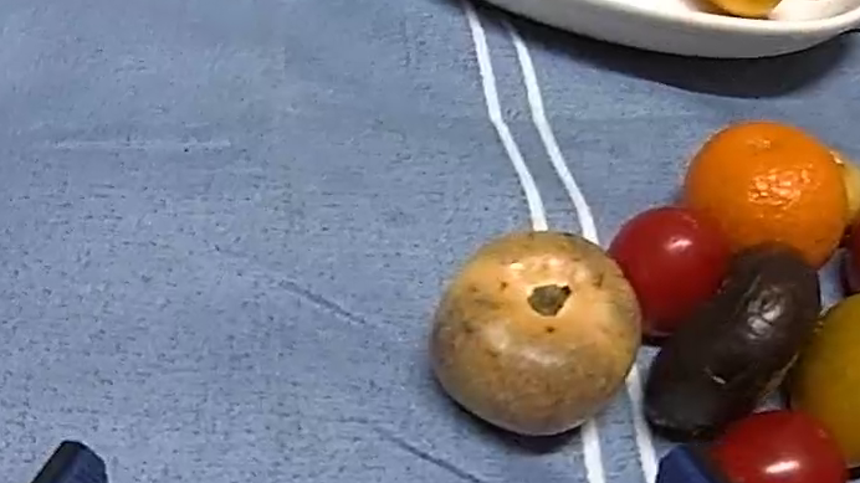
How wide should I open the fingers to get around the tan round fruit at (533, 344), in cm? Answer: around 4 cm
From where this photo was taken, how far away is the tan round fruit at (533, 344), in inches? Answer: around 6 in
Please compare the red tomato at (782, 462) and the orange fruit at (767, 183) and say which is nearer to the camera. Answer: the red tomato
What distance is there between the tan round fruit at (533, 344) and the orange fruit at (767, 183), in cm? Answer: around 8 cm
